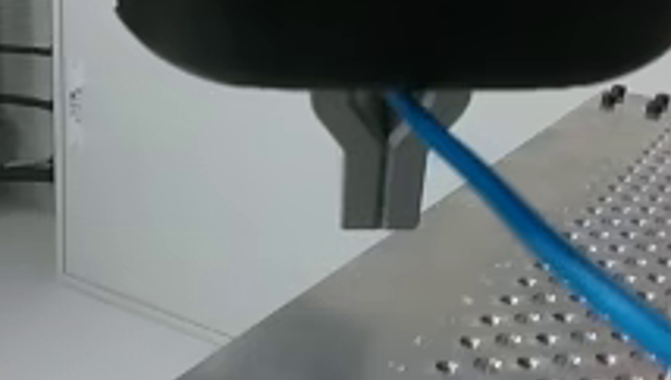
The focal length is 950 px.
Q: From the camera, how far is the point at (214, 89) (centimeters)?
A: around 144.3 centimeters
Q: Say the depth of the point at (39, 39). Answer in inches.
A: around 74.7 inches
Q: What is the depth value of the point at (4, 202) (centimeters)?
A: around 205.9 centimeters
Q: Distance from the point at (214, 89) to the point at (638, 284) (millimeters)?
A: around 1121 millimeters
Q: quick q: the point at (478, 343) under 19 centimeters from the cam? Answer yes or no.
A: no
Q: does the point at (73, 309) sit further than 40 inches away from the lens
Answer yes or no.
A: yes
